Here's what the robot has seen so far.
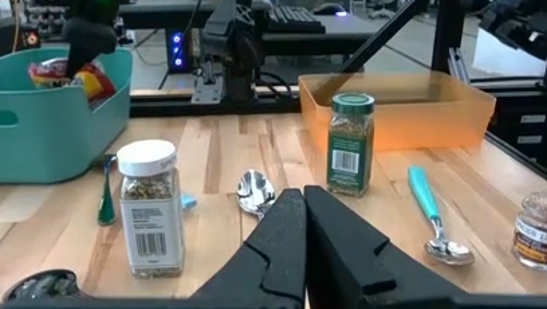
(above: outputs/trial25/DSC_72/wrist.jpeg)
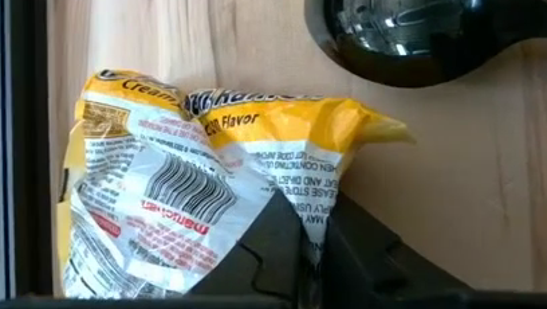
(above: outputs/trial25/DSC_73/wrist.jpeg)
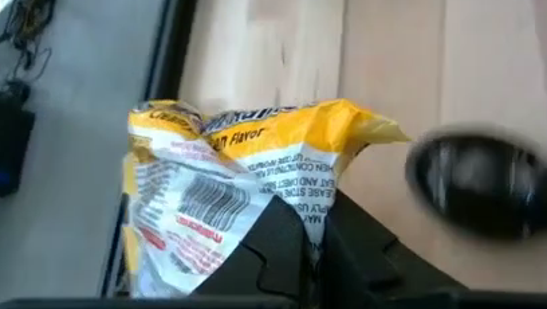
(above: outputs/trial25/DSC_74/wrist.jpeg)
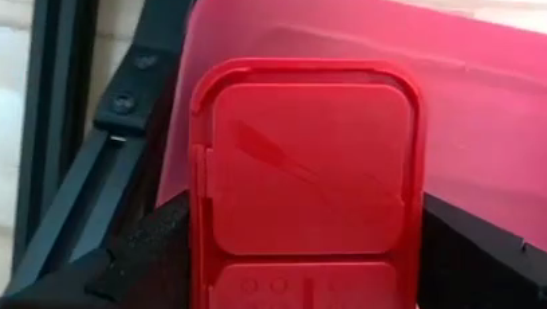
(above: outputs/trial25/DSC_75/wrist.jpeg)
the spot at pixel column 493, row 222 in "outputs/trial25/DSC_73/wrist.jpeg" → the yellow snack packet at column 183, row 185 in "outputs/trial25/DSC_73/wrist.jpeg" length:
8.0 cm
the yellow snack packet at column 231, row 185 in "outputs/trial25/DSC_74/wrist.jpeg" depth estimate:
10.9 cm
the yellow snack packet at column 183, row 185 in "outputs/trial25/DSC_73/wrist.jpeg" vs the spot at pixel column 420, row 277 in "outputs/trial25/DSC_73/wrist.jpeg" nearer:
The spot at pixel column 420, row 277 in "outputs/trial25/DSC_73/wrist.jpeg"
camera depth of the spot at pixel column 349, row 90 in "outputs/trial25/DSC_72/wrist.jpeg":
75.5 cm
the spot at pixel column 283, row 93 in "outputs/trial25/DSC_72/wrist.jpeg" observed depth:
79.1 cm
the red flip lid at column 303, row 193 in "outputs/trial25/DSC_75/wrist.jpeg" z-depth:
8.0 cm
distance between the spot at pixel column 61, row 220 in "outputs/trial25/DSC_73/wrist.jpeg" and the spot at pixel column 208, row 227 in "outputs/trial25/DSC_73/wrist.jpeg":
7.3 cm
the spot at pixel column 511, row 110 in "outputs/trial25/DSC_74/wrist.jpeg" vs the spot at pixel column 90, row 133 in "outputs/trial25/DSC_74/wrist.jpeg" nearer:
The spot at pixel column 511, row 110 in "outputs/trial25/DSC_74/wrist.jpeg"
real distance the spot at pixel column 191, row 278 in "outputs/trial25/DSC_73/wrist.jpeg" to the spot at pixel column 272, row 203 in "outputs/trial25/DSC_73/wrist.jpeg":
3.7 cm
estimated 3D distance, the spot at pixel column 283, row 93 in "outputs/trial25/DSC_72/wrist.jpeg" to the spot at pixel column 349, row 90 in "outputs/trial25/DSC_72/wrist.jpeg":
11.9 cm
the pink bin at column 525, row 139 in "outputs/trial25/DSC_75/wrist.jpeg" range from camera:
19.6 cm
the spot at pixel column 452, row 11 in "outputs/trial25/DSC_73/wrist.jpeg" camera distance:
9.2 cm
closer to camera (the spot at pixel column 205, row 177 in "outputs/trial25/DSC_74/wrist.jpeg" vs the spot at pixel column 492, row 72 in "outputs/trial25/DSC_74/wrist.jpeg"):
The spot at pixel column 205, row 177 in "outputs/trial25/DSC_74/wrist.jpeg"
